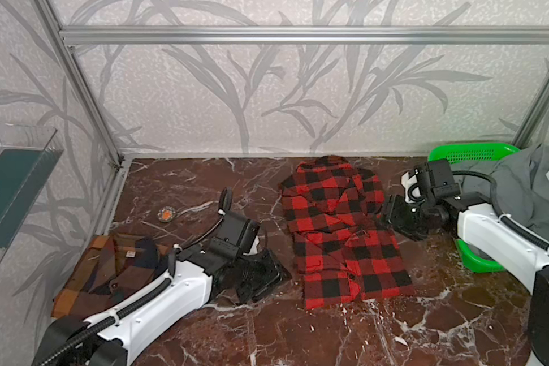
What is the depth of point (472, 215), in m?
0.650
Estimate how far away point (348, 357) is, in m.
0.873
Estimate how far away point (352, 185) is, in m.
1.159
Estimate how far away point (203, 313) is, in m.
0.937
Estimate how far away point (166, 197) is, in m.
1.157
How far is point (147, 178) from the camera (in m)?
1.204
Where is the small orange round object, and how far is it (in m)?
(165, 214), 1.109 m
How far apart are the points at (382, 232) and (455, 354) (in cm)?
31.7
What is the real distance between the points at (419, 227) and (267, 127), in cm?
57.7
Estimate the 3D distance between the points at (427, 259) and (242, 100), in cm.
64.2
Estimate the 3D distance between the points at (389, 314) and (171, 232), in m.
0.578
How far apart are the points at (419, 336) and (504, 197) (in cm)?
45.7
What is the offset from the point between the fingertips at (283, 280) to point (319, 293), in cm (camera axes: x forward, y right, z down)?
5.4, 7.7, 4.0
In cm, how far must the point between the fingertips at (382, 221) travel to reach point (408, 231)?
10.3
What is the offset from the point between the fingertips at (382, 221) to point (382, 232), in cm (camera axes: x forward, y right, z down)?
9.6, 2.0, 3.3
